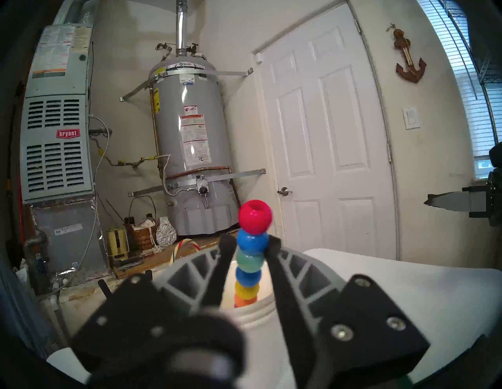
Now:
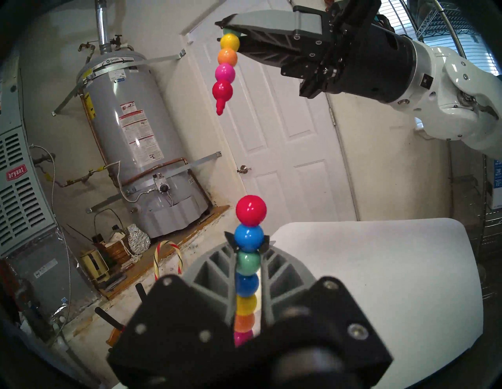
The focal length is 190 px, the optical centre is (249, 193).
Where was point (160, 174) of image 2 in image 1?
[203, 176]
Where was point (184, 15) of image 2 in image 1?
[257, 35]
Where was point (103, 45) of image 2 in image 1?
[179, 49]
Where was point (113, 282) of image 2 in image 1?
[128, 264]
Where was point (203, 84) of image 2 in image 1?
[263, 103]
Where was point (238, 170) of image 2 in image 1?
[279, 191]
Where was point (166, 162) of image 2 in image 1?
[212, 167]
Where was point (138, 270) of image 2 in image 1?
[155, 260]
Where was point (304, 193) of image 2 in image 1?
[344, 229]
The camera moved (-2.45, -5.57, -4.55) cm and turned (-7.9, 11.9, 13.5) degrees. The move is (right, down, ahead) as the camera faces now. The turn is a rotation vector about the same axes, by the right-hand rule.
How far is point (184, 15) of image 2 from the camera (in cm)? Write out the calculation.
Match in image 1: (257, 35)
Lens distortion: too large to triangulate
Depth ~ 122.3 cm
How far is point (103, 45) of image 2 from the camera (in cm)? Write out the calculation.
Match in image 1: (179, 49)
Lens distortion: too large to triangulate
Depth ~ 125.8 cm
